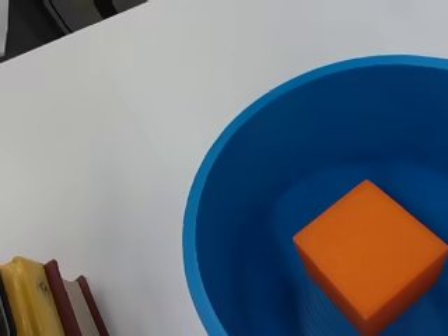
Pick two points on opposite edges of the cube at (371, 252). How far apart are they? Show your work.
Physical size ~ 6.9 cm
Edges: (332, 207), (414, 300)
Size in the image = sqrt((414 - 332)**2 + (300 - 207)**2) = 124 px
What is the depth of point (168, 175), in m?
0.342
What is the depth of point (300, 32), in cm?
38.4
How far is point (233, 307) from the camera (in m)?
0.214
